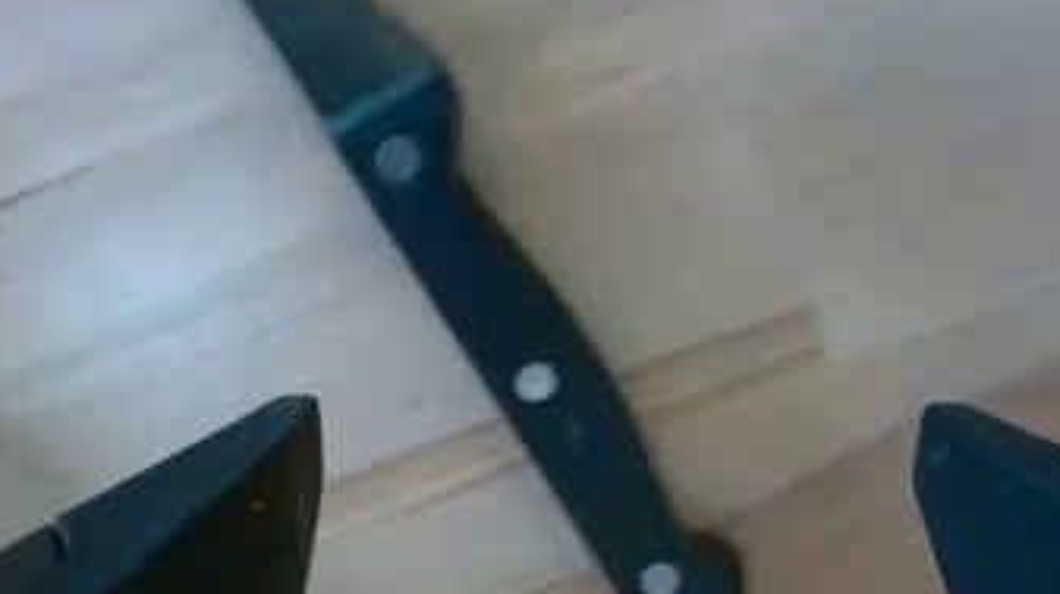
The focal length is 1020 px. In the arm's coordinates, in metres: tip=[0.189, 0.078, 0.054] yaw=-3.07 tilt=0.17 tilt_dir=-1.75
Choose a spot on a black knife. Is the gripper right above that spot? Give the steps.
Black knife: pixel (523, 356)
Where the gripper would land: (581, 350)
Offset right in the picture ≈ -0.009 m
Offset up in the picture ≈ -0.001 m
Picture right, in the arm's axes = (cos(yaw), sin(yaw)) = (cos(-3.07), sin(-3.07)) = (-0.997, -0.072)
Picture up, in the arm's axes = (-sin(yaw), cos(yaw)) = (0.072, -0.997)
Move = offset right * picture right + offset up * picture up = -0.009 * (-0.997, -0.072) + (-0.001) * (0.072, -0.997) = (0.009, 0.002) m
New position = tip + move = (0.189, 0.078) + (0.009, 0.002) = (0.198, 0.080) m
Length of the move = sqrt(0.009^2 + 0.002^2) = 0.009 m
Lined up (within 0.02 m)? 0.009 < 0.02, so yes
